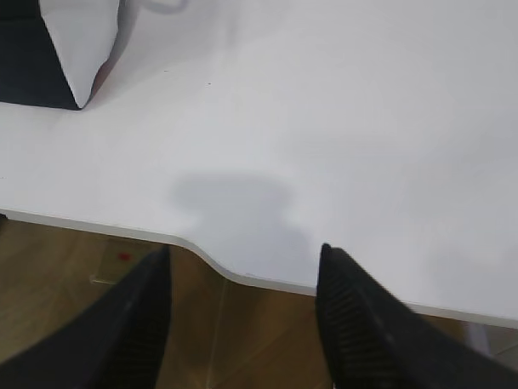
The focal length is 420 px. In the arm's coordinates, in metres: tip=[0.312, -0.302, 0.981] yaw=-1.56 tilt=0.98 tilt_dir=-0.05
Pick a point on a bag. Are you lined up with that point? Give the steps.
Bag: at (40, 50)
Spot straight below the gripper: (215, 375)
Offset right in the image ≈ -0.149 m
Offset up in the image ≈ 0.239 m
Image right, in the arm's axes = (cos(yaw), sin(yaw)) = (cos(-1.56), sin(-1.56)) = (0.011, -1.000)
Image up, in the arm's axes = (-sin(yaw), cos(yaw)) = (1.000, 0.011)
Move = offset right × image right + offset up × image up = -0.149 × (0.011, -1.000) + 0.239 × (1.000, 0.011) = (0.237, 0.152) m
Goal = tip + move = (0.312, -0.302) + (0.237, 0.152) = (0.549, -0.150) m
Distance to move = √(0.237² + 0.152²) = 0.282 m
Lined up (within 0.02 m)? 0.282 ≥ 0.02, so no
